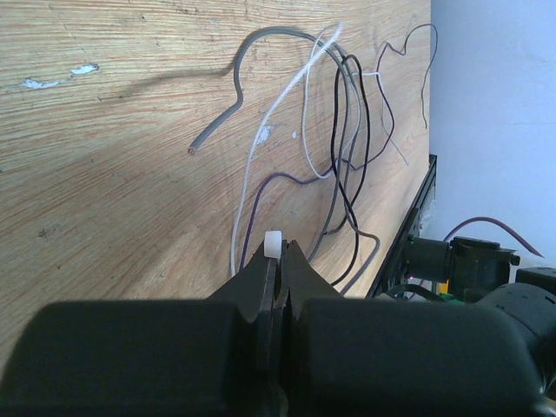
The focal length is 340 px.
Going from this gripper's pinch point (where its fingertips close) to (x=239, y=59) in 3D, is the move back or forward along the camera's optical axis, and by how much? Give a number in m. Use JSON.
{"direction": "forward", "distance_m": 0.025}

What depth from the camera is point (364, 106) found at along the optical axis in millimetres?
337

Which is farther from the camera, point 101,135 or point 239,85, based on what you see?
point 239,85

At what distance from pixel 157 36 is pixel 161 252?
0.088m

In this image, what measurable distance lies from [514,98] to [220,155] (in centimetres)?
66.8

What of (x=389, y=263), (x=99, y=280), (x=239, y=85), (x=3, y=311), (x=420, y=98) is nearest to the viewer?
(x=3, y=311)

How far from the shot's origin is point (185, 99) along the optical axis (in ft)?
0.489

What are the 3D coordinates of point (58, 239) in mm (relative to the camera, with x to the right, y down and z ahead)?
(-72, 10, 110)

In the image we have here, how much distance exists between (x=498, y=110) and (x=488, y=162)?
0.110 meters

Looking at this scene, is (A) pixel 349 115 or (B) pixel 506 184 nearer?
(A) pixel 349 115

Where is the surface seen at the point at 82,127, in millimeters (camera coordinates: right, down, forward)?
(-66, -27, 113)

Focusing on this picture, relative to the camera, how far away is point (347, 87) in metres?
0.297

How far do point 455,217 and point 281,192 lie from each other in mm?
708

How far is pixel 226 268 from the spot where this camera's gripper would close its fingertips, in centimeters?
4.3

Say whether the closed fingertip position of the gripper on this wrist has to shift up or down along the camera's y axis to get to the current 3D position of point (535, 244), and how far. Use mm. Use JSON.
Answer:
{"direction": "down", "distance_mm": 60}

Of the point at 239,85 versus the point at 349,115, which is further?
the point at 349,115

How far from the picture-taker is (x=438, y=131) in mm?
713

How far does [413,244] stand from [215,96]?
44.2cm

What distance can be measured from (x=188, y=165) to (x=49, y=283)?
0.071m

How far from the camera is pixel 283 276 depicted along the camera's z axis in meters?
0.098

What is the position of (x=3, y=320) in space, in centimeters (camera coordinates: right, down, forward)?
(-8.1, 3.3, 10.0)

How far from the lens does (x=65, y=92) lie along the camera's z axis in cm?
10.7

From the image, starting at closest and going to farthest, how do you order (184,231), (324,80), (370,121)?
(184,231), (324,80), (370,121)

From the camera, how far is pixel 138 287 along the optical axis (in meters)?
0.138

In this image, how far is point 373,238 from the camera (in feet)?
1.356

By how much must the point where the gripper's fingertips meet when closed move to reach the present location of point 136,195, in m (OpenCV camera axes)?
(-0.049, -0.023, -0.016)

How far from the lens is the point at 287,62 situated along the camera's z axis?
0.700 ft
